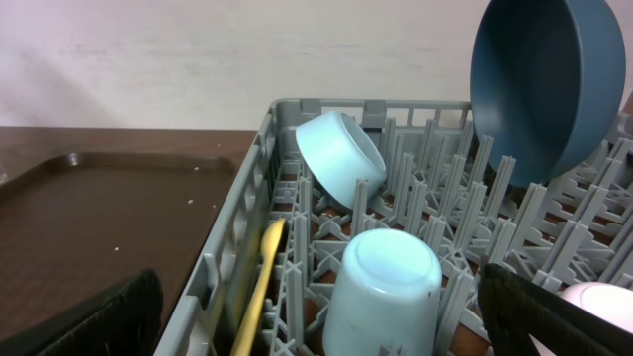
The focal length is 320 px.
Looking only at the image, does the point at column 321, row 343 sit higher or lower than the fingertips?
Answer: The point at column 321, row 343 is lower in the image.
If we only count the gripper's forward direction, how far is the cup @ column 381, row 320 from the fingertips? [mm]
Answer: Estimated 53 millimetres.
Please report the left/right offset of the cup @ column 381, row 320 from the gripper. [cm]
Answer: About 3.6 centimetres to the right, I think.
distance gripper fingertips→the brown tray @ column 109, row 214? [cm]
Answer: About 38.2 centimetres straight-line.
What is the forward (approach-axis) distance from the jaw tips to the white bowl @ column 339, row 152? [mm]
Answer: About 228 millimetres.
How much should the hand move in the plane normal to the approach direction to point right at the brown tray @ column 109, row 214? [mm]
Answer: The gripper should go 249 millimetres to the left and 130 millimetres down.
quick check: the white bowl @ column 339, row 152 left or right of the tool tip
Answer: From what I can see, right.
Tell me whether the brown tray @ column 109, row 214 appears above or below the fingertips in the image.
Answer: In the image, the brown tray @ column 109, row 214 is above the fingertips.
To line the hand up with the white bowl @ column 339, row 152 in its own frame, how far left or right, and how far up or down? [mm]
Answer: The sideways and vertical offset from the gripper's axis to the white bowl @ column 339, row 152 is 24 millimetres to the right and 40 millimetres down.
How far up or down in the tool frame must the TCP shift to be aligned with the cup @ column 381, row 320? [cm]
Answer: The up/down move of the end effector in its own frame that lines it up with the cup @ column 381, row 320 is 7.1 centimetres down.
